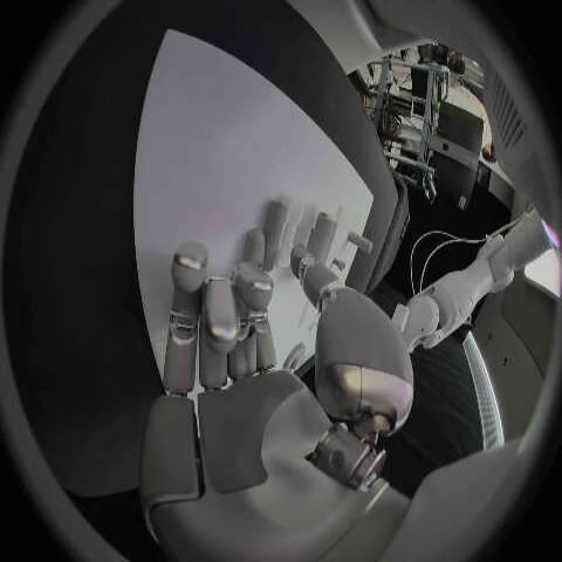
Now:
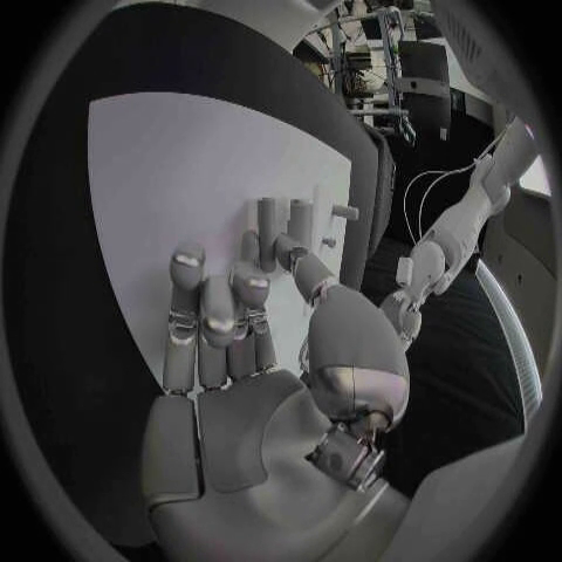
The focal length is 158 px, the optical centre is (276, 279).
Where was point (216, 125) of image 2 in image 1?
[269, 112]
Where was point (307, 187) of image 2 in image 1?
[331, 206]
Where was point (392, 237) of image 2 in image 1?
[392, 283]
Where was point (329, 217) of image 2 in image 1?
[344, 241]
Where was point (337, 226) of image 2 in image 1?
[348, 252]
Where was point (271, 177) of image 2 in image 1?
[304, 182]
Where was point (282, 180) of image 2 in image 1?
[313, 190]
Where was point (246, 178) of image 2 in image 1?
[283, 173]
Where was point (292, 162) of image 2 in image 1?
[325, 176]
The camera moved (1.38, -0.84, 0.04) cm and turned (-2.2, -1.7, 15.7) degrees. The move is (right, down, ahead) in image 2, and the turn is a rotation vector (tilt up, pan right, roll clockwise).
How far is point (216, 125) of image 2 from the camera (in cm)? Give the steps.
Same point in image 1: (269, 112)
Lens distortion: too large to triangulate
Depth ≈ 8.6 cm
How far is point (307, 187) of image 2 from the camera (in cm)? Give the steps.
Same point in image 1: (331, 206)
Lens distortion: too large to triangulate
Depth ≈ 17.8 cm
